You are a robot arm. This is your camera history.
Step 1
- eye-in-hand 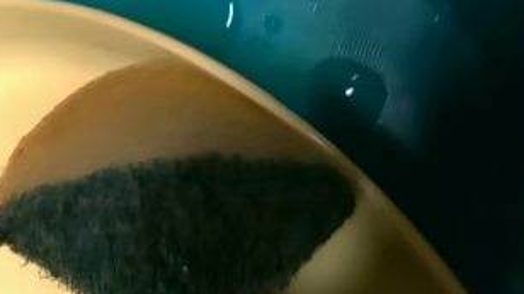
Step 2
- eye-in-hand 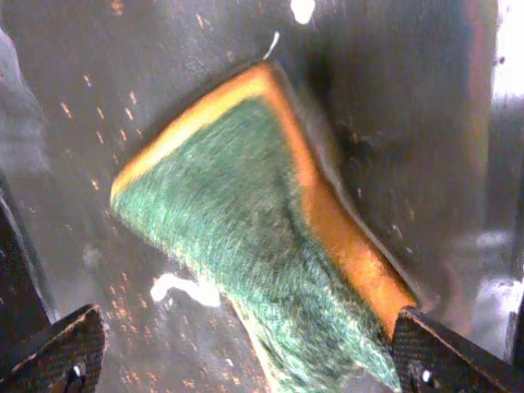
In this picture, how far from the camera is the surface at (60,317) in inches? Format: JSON {"value_in": 5.5}
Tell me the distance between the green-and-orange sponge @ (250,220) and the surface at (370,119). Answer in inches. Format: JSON {"value_in": 1.8}
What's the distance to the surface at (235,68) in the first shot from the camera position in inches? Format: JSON {"value_in": 3.8}
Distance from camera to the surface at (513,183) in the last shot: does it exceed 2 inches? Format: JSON {"value": true}
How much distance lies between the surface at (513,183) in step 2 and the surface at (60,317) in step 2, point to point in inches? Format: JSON {"value_in": 6.6}
